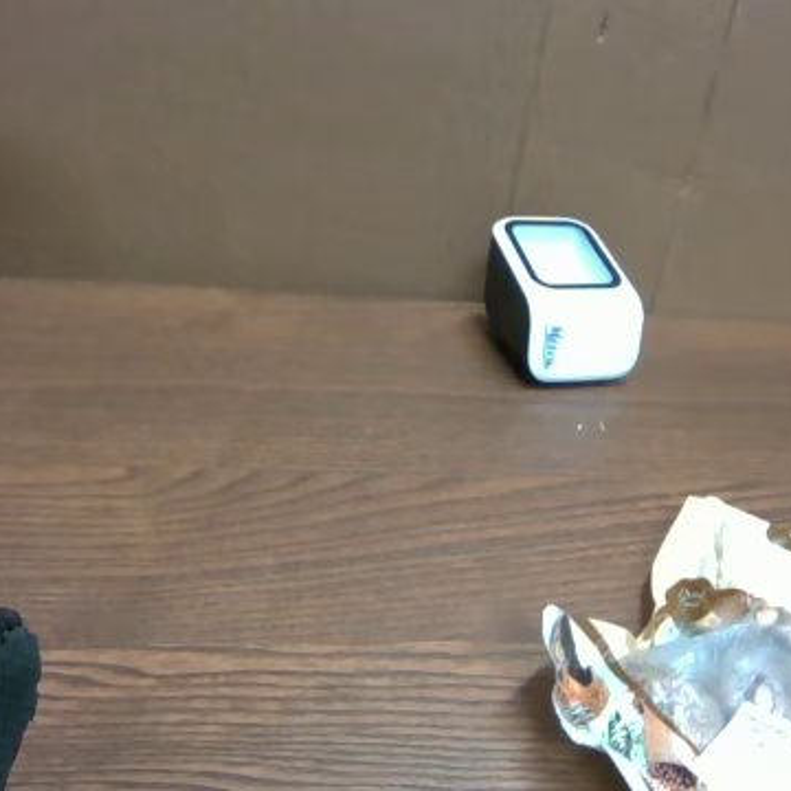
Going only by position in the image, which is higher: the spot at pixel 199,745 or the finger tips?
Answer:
the finger tips
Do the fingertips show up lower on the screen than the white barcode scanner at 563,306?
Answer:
yes
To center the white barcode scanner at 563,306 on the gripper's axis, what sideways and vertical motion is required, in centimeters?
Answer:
right: 9.7, down: 8.6
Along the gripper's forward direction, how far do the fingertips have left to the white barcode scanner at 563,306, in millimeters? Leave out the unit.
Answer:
394
